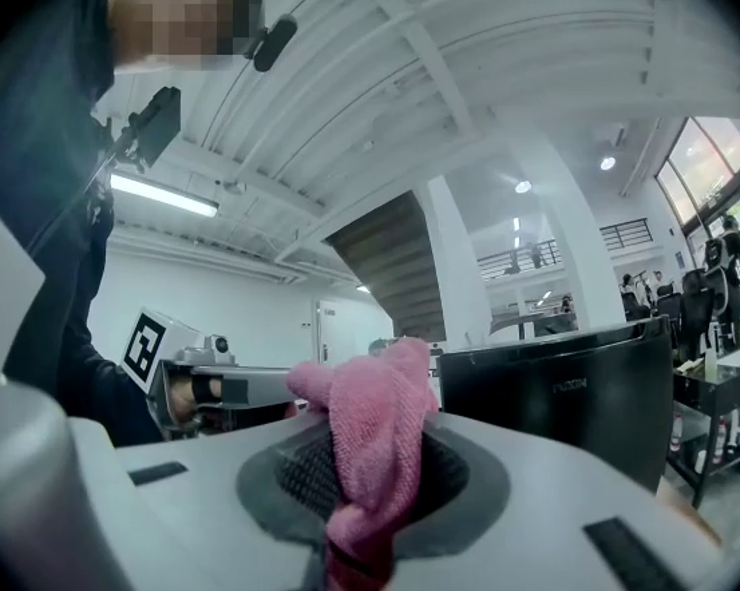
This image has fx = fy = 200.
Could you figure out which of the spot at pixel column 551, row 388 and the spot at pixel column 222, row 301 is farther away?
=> The spot at pixel column 222, row 301
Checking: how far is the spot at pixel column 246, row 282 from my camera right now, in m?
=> 2.88 meters
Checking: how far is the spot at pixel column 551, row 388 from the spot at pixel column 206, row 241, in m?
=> 3.50 meters
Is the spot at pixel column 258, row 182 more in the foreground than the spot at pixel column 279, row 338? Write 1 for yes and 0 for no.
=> 1
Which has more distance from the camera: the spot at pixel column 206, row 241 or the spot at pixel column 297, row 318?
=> The spot at pixel column 297, row 318
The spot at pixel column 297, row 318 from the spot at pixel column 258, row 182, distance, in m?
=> 2.42 meters
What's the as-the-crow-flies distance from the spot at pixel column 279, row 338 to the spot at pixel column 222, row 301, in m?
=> 1.08 meters
